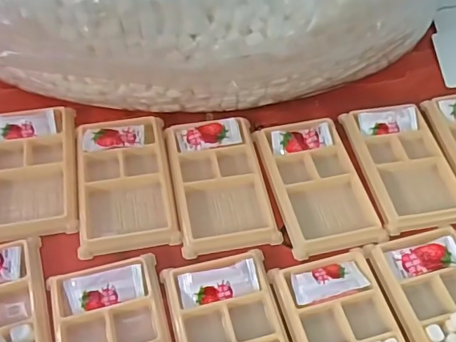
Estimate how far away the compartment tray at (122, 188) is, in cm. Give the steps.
Edges: (130, 118), (130, 250)
Physical size ≈ 11.4 cm
Apparent size = 250 - 118 = 132 px
Focal length ≈ 480 px
Depth = focal length * physical size / apparent size = 480 * 11.4 / 132 = 41.5 cm
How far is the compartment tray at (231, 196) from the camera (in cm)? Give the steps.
Edges: (213, 119), (235, 250)
Physical size ≈ 11.5 cm
Apparent size = sqrt((235 - 213)^2 + (250 - 119)^2) = 133 px
Depth = focal length * physical size / apparent size = 480 * 11.5 / 133 = 41.5 cm
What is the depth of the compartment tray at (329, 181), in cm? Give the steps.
Edges: (299, 122), (341, 250)
Physical size ≈ 11.8 cm
Apparent size = sqrt((341 - 299)^2 + (250 - 122)^2) = 135 px
Depth = focal length * physical size / apparent size = 480 * 11.8 / 135 = 42.0 cm
